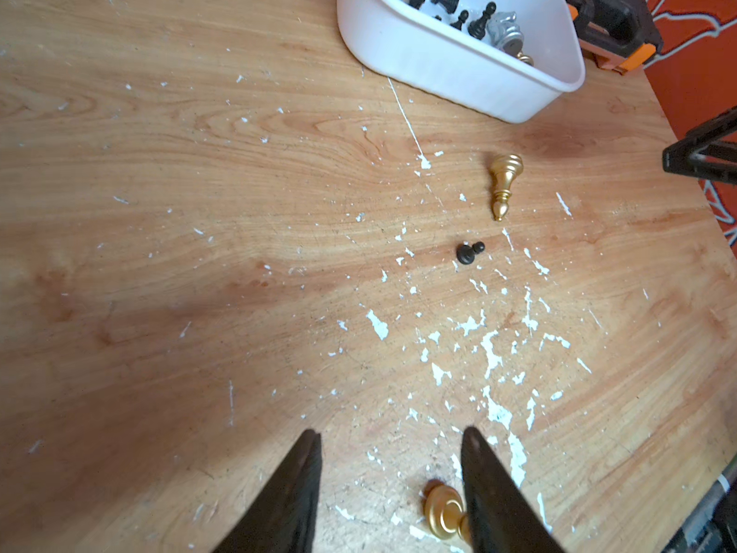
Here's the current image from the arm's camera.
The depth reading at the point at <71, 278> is 16 cm.
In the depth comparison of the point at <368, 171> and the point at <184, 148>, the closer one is the point at <184, 148>.
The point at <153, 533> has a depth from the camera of 15 cm.
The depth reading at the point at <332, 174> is 23 cm.
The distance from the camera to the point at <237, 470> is 16 cm.
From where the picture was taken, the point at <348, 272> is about 21 cm away.
